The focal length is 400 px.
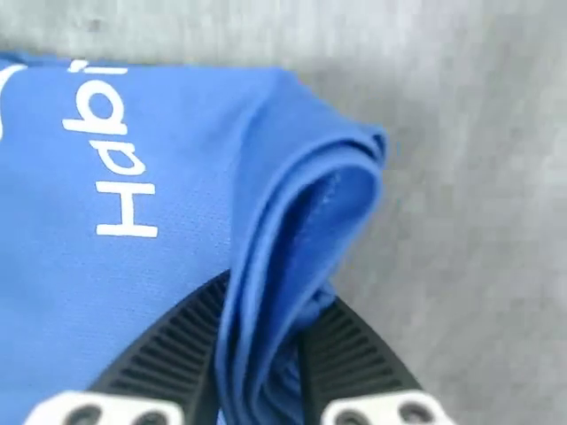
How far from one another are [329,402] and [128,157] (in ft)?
0.319

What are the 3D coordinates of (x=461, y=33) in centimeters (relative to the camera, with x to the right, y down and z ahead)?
(6.1, -6.5, 14.6)

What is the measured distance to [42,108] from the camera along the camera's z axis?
0.126m

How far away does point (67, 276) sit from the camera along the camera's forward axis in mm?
135

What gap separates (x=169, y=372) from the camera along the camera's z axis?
0.283ft

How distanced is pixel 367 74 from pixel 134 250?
0.337 ft

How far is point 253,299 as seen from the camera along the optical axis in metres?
0.106

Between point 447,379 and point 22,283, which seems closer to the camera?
point 22,283

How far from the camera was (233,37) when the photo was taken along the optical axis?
139 millimetres

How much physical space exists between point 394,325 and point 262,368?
0.224 ft

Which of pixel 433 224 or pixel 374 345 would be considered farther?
pixel 433 224

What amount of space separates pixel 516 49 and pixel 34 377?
0.683 feet

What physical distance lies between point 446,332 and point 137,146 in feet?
0.442

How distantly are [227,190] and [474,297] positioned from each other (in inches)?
4.18

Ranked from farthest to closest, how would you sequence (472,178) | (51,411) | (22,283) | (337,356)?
1. (472,178)
2. (22,283)
3. (337,356)
4. (51,411)

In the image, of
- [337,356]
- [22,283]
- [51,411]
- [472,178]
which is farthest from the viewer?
[472,178]

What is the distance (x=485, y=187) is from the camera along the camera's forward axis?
0.507ft

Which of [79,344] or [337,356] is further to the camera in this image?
[79,344]

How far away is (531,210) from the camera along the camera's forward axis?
15.7 cm

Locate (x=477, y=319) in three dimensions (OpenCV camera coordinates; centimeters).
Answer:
(7.4, 4.3, 16.1)

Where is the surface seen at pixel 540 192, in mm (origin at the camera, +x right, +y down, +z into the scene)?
(97, -8, 157)

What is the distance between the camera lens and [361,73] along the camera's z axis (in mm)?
145

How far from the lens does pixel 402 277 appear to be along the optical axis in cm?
15.6
